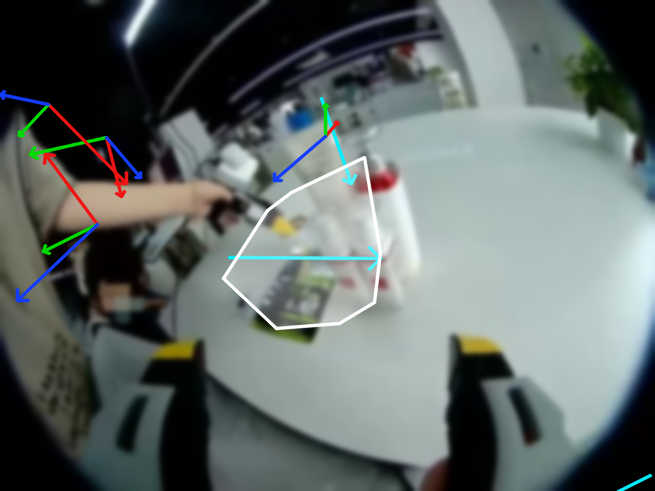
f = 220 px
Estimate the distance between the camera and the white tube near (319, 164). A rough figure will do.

192 millimetres

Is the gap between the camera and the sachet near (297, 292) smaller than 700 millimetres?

yes

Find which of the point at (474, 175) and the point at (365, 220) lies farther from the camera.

the point at (474, 175)

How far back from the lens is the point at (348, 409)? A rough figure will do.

149 millimetres

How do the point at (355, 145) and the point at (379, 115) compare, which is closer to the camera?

the point at (355, 145)

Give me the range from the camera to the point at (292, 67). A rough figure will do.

3602 millimetres

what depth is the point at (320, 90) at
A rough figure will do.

4111 millimetres

